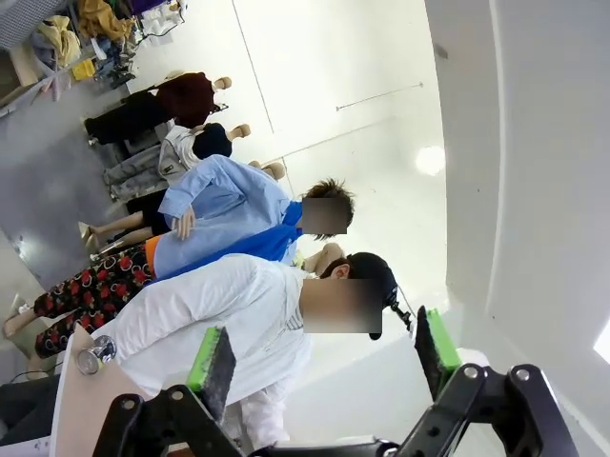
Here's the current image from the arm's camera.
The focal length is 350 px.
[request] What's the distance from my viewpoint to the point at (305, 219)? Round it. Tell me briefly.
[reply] About 4 ft from the camera.
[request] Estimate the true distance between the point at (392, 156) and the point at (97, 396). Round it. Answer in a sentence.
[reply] My estimate is 17 ft.
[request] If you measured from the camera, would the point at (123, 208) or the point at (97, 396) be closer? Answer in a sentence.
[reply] I'd say the point at (97, 396).
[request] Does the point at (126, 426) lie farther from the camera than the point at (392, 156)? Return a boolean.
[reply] false
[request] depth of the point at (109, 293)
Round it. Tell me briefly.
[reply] Depth: 4 ft.
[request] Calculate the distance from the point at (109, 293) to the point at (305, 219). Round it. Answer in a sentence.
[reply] The distance is about 3 ft.
